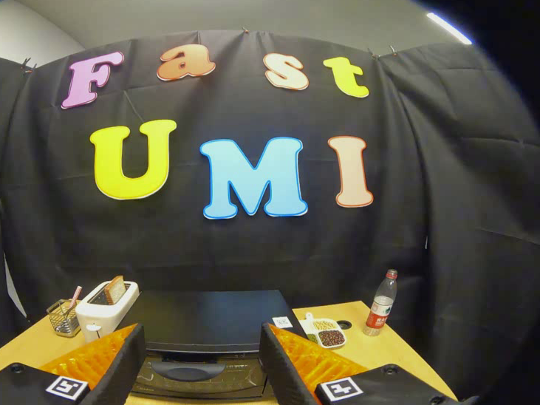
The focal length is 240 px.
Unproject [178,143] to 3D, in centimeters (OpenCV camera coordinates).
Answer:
(-28.8, -23.0, 72.2)

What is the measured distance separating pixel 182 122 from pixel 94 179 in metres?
0.381

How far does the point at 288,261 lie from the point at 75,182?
0.828 metres

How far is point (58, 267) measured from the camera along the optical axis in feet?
1.973

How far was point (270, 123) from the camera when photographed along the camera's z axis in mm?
786

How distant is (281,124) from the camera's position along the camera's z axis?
794mm

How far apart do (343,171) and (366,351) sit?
2.201ft

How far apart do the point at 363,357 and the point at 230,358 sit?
406 mm

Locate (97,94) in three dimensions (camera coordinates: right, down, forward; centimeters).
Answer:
(-61.0, -51.6, 64.8)

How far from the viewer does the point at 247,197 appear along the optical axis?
0.769m

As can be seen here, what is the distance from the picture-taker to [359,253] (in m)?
0.862

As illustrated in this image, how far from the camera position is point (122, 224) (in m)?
0.674

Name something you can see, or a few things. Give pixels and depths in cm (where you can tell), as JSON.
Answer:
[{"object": "black cloth wall", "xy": [203, 240], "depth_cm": 73.8}, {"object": "white wall panel", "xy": [4, 33]}, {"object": "shut oven", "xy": [203, 344], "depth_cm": 29.9}, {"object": "strip light", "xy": [448, 28]}]

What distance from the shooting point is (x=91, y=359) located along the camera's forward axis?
0.061 metres

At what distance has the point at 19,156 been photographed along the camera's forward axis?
53.9 cm

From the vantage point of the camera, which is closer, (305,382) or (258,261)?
(305,382)

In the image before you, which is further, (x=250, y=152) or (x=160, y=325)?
(x=250, y=152)

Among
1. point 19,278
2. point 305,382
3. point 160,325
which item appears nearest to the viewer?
point 305,382
